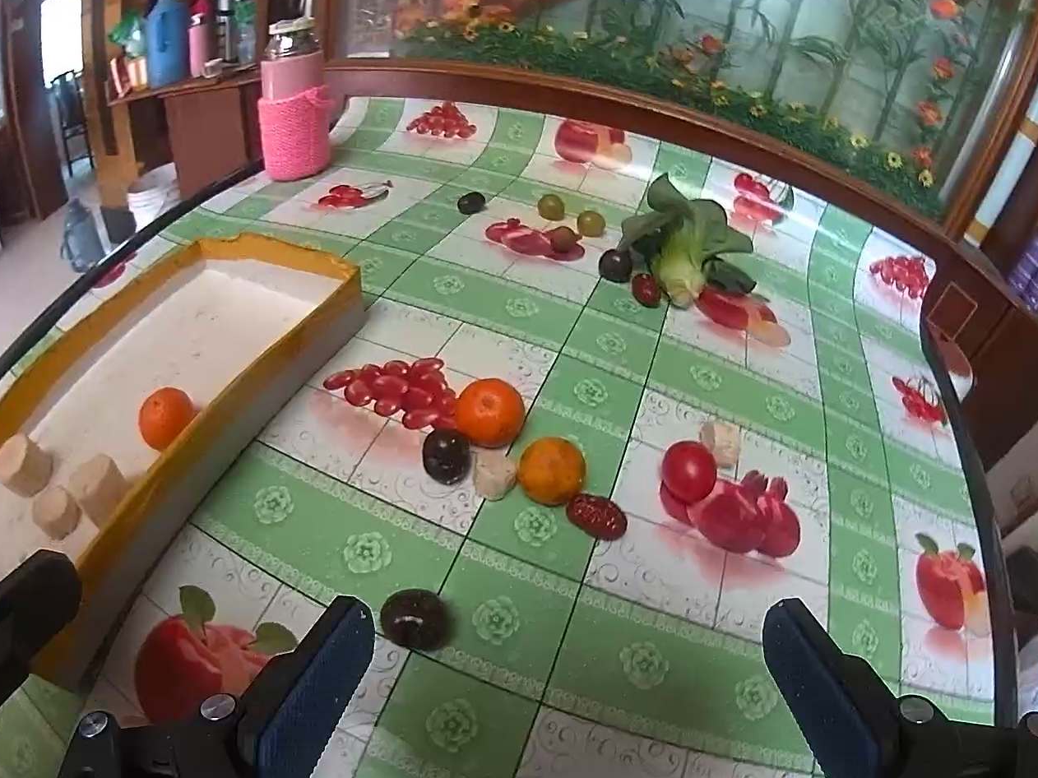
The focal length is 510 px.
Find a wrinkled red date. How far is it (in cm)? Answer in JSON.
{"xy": [593, 513], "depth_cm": 23.4}
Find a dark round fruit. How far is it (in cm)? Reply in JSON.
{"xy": [414, 617], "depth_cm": 18.4}
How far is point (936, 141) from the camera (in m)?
0.826
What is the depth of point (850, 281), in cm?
46.1
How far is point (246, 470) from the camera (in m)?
0.225
